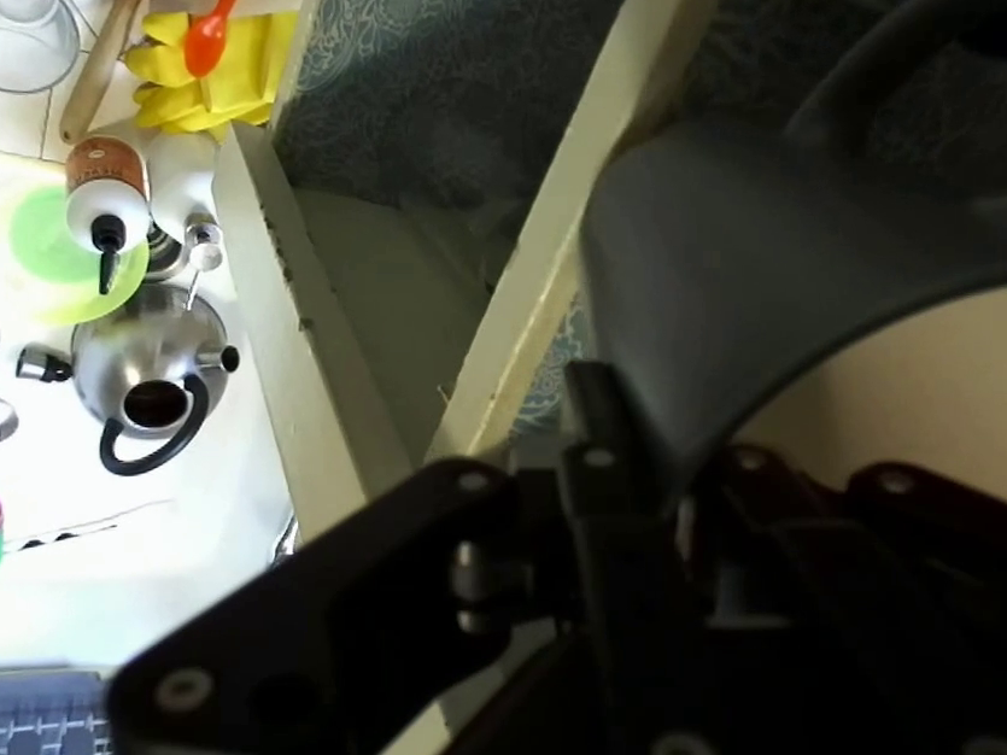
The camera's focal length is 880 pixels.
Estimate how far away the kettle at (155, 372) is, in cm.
102.6
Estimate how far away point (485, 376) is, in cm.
25.4
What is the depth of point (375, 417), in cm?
29.8
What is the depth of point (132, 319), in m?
1.069
